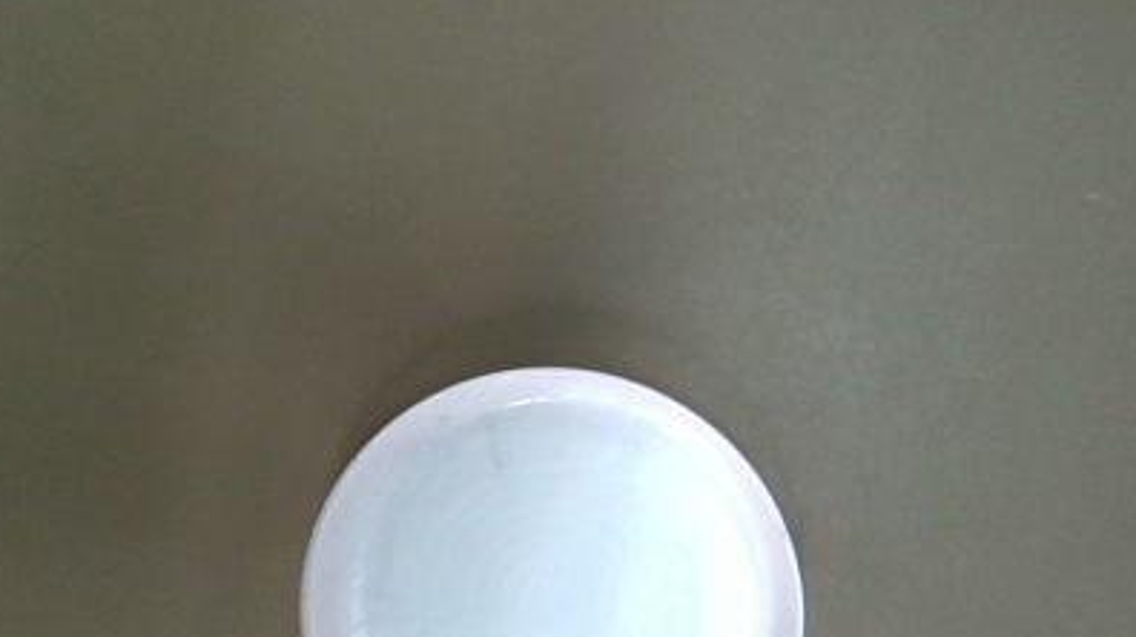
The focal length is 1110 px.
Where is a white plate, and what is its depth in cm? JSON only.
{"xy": [549, 552], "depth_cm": 41.7}
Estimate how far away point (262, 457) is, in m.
0.427
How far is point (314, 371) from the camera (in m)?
0.422
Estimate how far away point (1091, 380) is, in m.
0.398
